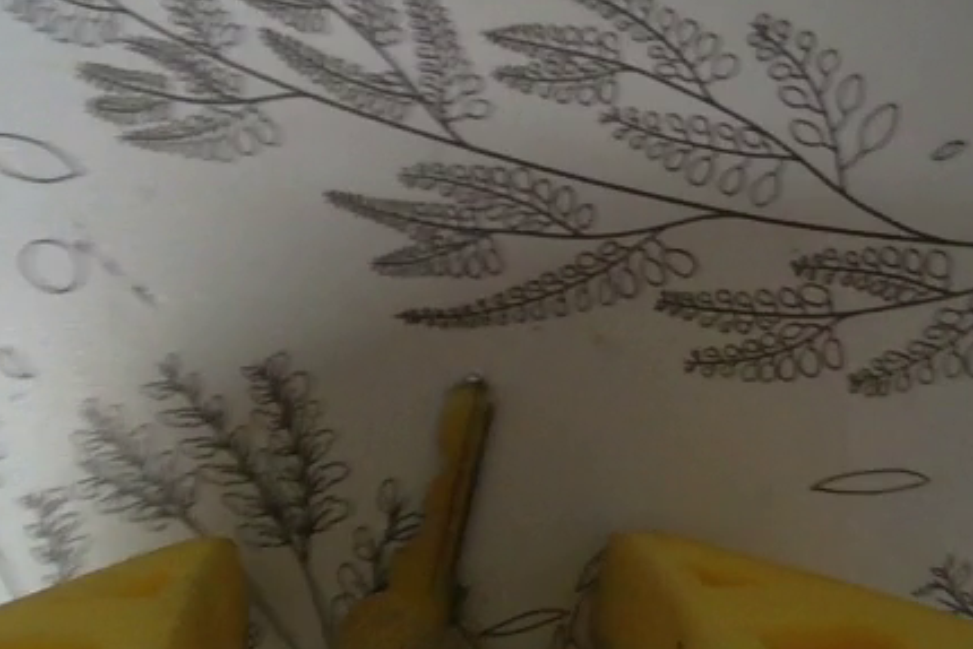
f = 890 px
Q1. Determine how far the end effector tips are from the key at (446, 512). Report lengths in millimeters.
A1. 8

